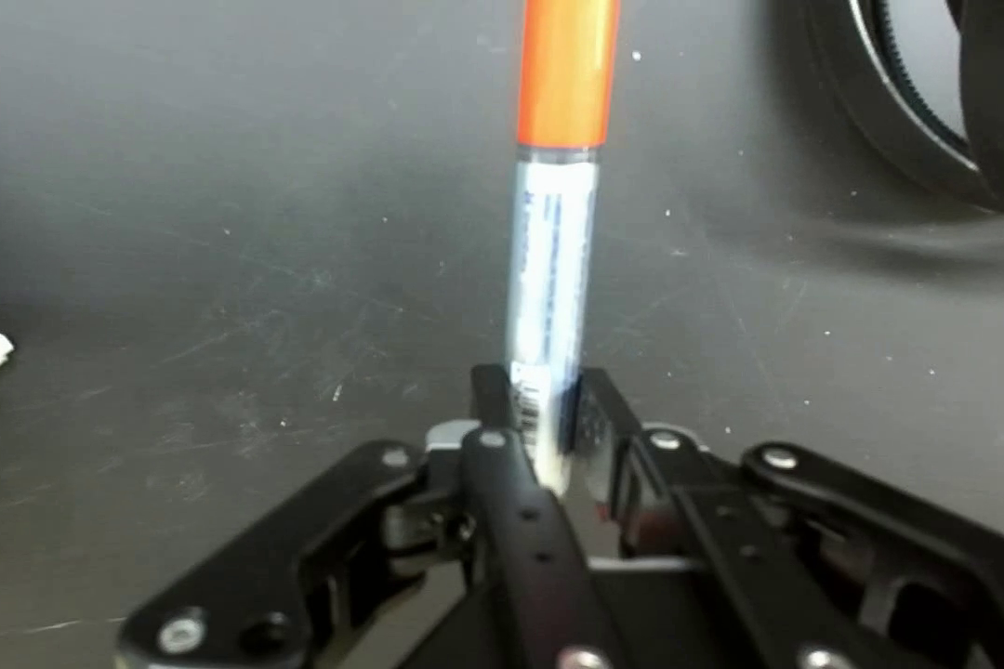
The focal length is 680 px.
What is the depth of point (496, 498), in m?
0.10
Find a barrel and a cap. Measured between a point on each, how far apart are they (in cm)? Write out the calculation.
Barrel: at (552, 269), depth ≈ 14.9 cm
Cap: at (568, 75), depth ≈ 13.5 cm
Difference across the image ≈ 3.7 cm
Depth difference = 14.9 - 13.5 = 1.4 cm
Distance = √(difference across the image² + depth difference²) = √(3.7² + 1.4²) = 4.0 cm
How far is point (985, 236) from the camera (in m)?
0.27
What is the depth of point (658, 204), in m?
0.27
